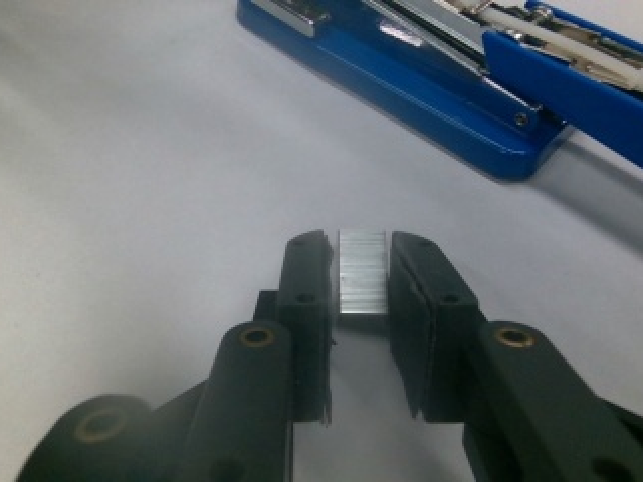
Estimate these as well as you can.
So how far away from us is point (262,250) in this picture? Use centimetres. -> approximately 12.1cm
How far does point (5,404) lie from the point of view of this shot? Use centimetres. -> approximately 9.9cm
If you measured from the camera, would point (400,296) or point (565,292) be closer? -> point (400,296)
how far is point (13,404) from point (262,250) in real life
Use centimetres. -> approximately 6.9cm
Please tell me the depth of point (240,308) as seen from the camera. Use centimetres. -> approximately 11.2cm
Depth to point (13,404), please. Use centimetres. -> approximately 9.9cm
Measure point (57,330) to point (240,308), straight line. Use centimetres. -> approximately 4.6cm
